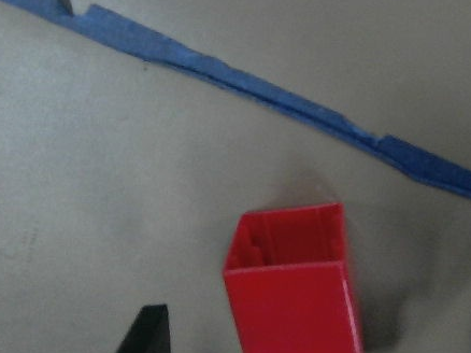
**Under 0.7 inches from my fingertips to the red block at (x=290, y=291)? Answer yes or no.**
no

